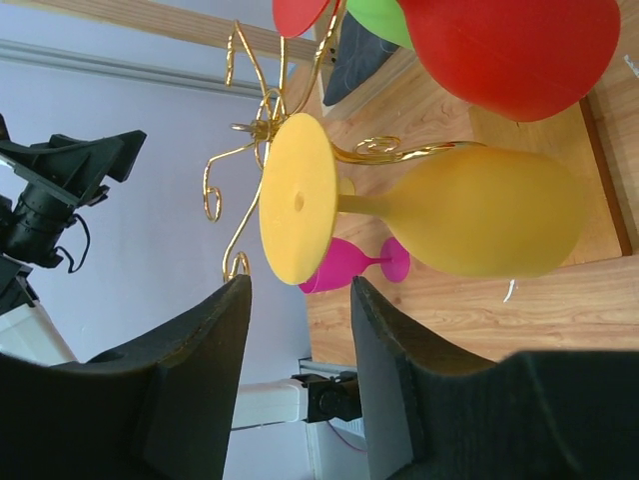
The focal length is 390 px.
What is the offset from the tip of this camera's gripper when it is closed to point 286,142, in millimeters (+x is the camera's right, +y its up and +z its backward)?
(-8, 63, -30)

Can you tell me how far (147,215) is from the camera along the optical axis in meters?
0.879

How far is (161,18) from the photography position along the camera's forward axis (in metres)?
0.590

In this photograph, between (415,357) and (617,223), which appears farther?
(617,223)

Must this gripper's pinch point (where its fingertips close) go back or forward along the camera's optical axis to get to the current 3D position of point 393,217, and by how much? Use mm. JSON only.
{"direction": "forward", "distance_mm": 57}

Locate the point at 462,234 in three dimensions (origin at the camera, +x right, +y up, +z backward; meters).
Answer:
(0.077, 0.001, -0.203)

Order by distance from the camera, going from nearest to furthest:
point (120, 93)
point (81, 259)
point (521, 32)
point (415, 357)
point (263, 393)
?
point (415, 357), point (521, 32), point (263, 393), point (81, 259), point (120, 93)

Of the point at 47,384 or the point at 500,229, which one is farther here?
the point at 500,229

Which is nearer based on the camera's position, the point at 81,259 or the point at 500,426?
the point at 500,426

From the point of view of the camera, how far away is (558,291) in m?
0.409

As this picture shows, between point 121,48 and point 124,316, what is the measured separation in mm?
593

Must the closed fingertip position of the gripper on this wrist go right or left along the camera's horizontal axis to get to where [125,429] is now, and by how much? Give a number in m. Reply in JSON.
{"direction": "left", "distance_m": 0.022}

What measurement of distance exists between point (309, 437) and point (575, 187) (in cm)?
87.6

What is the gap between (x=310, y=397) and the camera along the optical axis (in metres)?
0.609

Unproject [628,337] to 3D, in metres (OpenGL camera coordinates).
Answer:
(0.286, -0.092, -0.353)

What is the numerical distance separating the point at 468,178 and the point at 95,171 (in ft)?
1.337

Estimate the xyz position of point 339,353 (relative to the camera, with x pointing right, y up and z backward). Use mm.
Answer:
(48, -240, -804)

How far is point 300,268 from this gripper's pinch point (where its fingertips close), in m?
0.020

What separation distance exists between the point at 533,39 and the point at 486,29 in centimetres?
2.7

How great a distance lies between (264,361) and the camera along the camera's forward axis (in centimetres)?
93.2

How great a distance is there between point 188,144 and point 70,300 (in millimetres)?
441

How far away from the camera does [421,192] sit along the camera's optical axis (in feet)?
0.661

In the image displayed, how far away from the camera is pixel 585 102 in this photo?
1.217ft

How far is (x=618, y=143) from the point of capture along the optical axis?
1.168 ft

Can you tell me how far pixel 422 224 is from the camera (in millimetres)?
204

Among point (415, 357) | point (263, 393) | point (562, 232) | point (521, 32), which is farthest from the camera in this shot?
point (263, 393)

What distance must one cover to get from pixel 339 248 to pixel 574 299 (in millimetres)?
288
